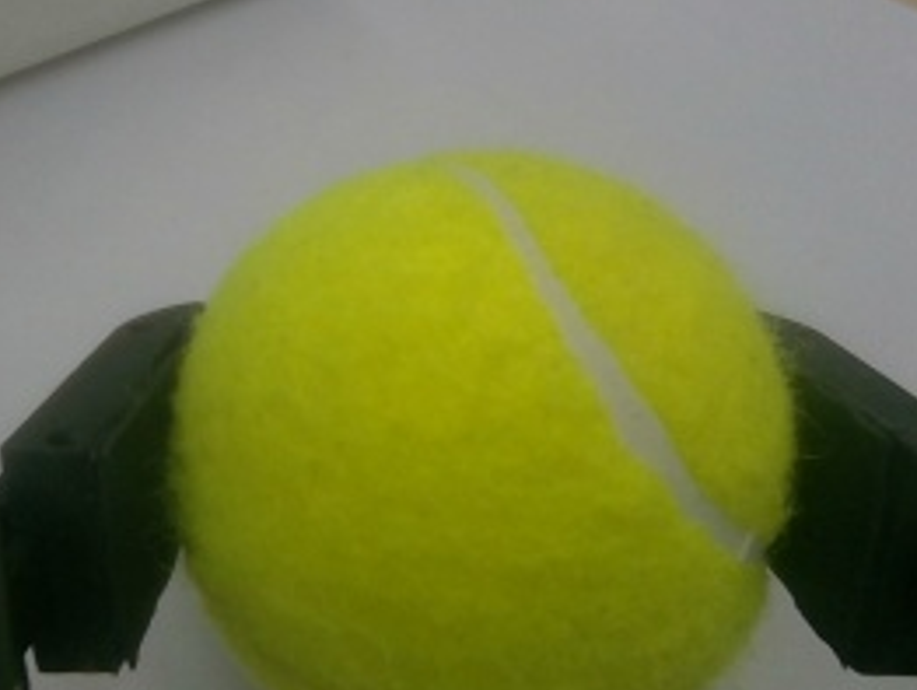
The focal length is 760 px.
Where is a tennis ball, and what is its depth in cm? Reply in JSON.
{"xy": [481, 439], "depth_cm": 6.2}
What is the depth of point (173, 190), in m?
0.183
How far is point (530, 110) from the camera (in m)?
0.206
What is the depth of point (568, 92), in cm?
21.1
